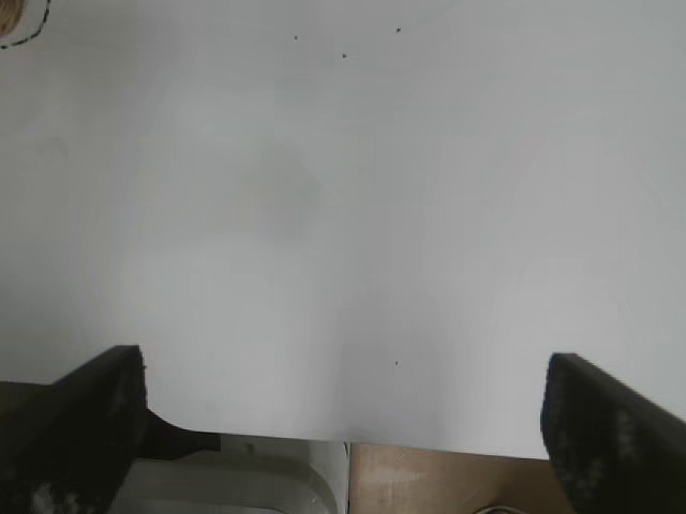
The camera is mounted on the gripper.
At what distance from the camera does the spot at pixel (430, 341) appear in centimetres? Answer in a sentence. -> The spot at pixel (430, 341) is at a depth of 34.3 cm.
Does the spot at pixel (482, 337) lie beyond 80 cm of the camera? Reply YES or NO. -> NO
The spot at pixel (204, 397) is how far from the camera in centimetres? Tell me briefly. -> The spot at pixel (204, 397) sits 35.1 cm from the camera.
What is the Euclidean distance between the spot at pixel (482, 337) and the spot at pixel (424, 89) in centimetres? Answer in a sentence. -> The Euclidean distance from the spot at pixel (482, 337) to the spot at pixel (424, 89) measures 15.7 cm.
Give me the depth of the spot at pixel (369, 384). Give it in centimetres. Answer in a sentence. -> From the lens, the spot at pixel (369, 384) is about 34.6 cm away.
